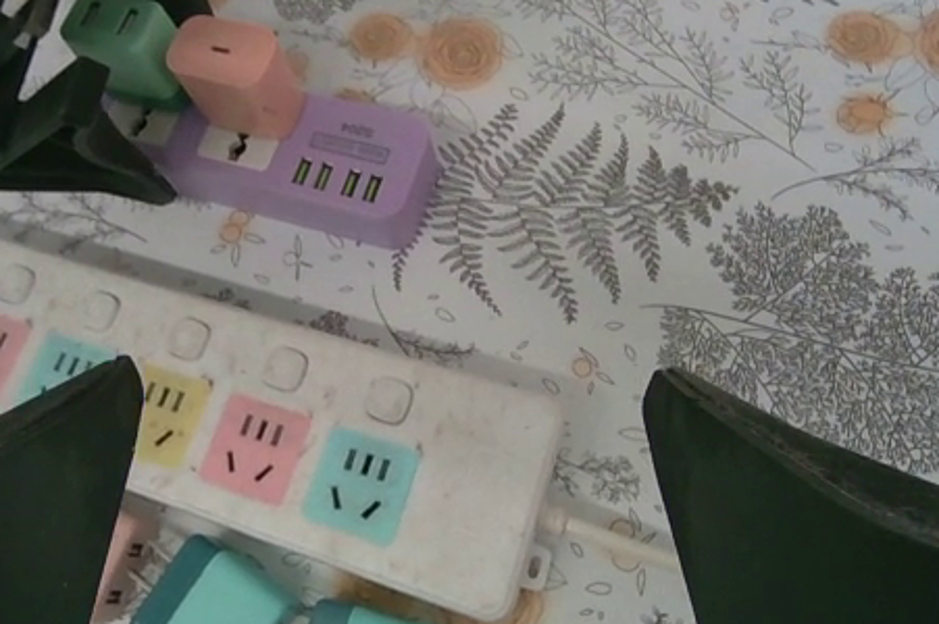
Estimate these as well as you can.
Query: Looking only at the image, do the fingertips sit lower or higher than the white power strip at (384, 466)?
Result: In the image, the fingertips appear higher than the white power strip at (384, 466).
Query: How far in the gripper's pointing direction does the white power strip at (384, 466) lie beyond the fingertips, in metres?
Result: Roughly 0.054 m ahead of the tips.
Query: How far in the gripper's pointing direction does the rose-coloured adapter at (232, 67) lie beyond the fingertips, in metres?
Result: Roughly 0.180 m ahead of the tips.
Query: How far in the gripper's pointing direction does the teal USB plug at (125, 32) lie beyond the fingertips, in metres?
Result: Roughly 0.198 m ahead of the tips.
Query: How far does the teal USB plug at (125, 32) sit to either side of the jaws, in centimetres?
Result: About 10.7 cm to the left, I think.
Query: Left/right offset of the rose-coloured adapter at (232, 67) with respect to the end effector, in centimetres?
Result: 6.3 cm to the left.
